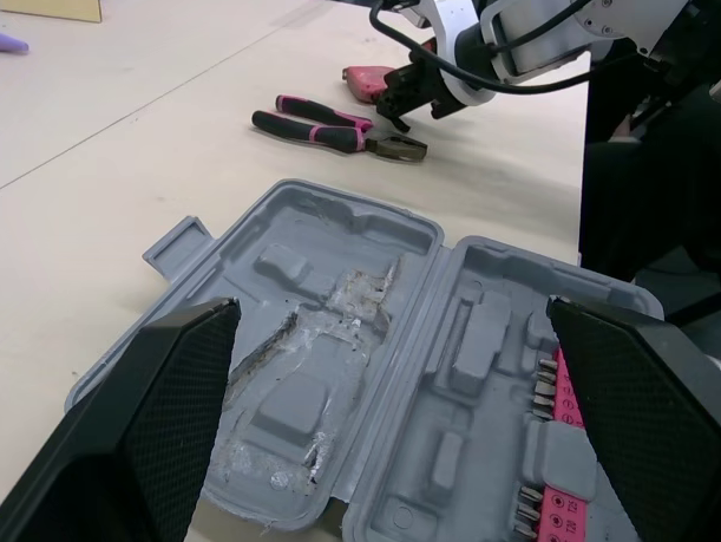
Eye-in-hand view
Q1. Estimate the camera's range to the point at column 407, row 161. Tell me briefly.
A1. Roughly 0.404m from the viewpoint.

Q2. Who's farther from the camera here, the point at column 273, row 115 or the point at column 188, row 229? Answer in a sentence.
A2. The point at column 273, row 115, it's more distant.

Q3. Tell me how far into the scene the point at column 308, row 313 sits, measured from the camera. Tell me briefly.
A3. Looks like 0.260m.

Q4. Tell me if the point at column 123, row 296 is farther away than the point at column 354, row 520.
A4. yes

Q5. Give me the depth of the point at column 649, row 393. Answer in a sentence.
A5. I'd say 0.069m.

